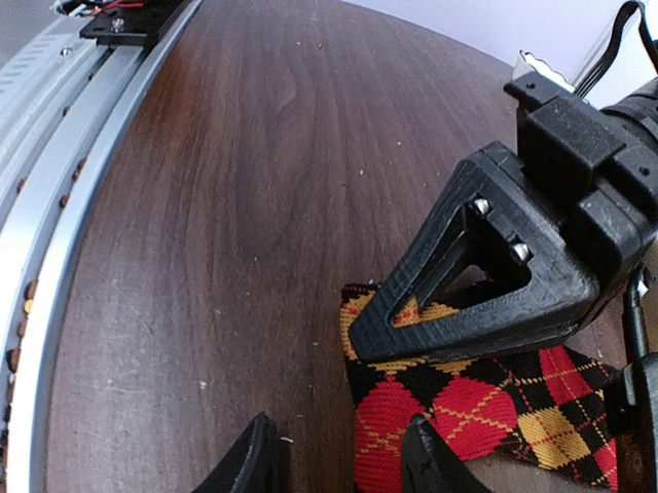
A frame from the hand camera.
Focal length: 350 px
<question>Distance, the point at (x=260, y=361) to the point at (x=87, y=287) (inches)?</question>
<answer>2.8</answer>
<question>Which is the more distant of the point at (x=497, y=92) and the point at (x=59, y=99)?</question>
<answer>point at (x=497, y=92)</answer>
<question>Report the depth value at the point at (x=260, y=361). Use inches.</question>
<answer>4.6</answer>
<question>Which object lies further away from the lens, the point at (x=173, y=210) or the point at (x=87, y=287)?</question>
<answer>point at (x=173, y=210)</answer>
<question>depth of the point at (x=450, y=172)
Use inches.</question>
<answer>8.8</answer>
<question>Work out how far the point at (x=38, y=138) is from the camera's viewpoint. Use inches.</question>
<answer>5.3</answer>
